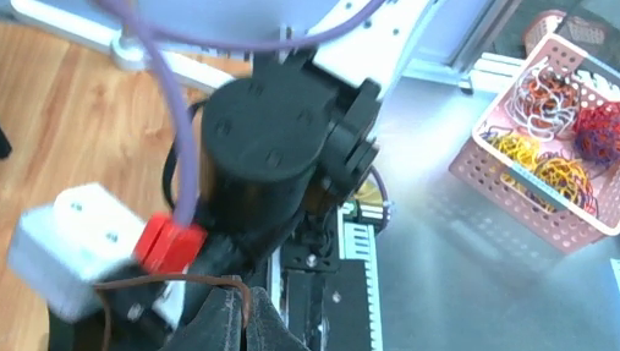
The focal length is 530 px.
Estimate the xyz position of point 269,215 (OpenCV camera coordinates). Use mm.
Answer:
(-20, 20, 253)

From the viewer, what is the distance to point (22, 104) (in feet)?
2.112

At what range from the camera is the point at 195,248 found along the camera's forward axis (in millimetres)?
208

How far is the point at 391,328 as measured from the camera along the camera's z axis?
23.95 inches

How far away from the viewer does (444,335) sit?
62.1 cm

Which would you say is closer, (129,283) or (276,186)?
(129,283)

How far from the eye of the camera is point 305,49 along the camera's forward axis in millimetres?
343

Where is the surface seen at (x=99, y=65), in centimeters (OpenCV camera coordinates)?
(-29.1, -15.2, 71.4)

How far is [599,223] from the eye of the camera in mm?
666

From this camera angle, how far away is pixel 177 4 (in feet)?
2.621

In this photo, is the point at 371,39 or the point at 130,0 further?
the point at 130,0

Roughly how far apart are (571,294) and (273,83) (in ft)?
1.988

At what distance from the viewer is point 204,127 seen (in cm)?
23.2

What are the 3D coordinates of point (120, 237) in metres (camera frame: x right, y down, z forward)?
(-0.074, 0.024, 0.197)

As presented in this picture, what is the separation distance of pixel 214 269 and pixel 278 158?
0.240ft

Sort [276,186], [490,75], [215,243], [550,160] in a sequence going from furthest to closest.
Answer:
[490,75]
[550,160]
[215,243]
[276,186]

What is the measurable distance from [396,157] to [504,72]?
292 millimetres

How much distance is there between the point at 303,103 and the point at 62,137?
1.608ft

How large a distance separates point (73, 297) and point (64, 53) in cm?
62.1

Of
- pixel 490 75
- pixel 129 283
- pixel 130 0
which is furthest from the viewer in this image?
pixel 490 75

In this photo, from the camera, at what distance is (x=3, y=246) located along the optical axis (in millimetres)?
535

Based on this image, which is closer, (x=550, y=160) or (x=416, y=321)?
(x=416, y=321)

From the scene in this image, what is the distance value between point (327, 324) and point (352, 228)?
0.135 meters
